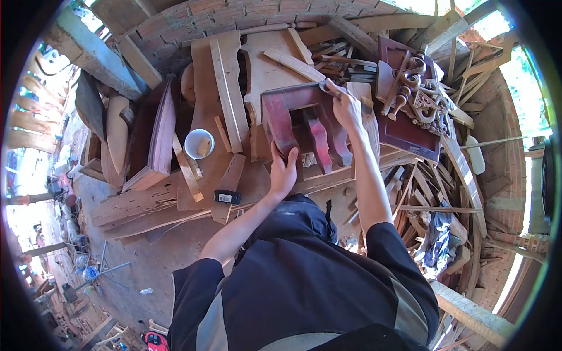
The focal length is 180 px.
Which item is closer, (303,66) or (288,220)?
(288,220)

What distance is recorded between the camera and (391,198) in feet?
5.597

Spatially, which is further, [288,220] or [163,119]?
[163,119]

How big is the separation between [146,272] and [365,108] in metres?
2.398

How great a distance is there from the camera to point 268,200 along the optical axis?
47.4 centimetres

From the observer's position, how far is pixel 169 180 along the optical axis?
29.79 inches

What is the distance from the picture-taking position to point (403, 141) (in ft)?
2.306

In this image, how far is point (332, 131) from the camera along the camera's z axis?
510 mm

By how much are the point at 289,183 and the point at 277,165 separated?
60mm

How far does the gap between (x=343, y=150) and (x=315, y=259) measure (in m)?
0.341

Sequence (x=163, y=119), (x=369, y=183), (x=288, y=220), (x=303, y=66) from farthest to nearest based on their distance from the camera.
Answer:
(x=303, y=66) → (x=163, y=119) → (x=288, y=220) → (x=369, y=183)

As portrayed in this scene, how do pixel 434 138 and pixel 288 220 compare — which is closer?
pixel 288 220

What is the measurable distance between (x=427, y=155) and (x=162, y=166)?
4.113 ft

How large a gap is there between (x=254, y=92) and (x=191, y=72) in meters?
0.360

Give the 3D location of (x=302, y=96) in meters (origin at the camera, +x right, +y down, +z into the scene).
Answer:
(0.059, -0.244, 0.485)

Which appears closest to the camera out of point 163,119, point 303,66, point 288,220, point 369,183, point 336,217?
point 369,183

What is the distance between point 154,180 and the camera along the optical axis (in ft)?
2.184

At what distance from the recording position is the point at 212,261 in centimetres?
36.7

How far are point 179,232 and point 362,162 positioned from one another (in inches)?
66.37

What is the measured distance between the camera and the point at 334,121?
0.499 meters

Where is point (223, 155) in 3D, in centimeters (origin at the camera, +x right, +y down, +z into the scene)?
(-24.1, -9.9, 70.9)

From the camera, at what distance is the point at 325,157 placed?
0.661 metres

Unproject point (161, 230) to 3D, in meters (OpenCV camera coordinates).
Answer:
(-0.879, 0.374, 1.053)
